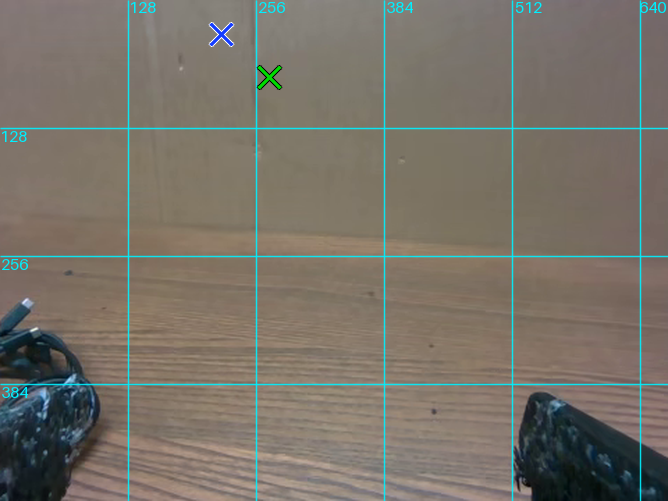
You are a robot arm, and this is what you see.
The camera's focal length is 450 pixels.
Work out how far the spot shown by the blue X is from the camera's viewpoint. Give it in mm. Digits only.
557
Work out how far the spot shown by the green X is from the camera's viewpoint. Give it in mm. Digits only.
571
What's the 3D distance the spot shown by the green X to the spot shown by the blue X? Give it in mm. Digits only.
79
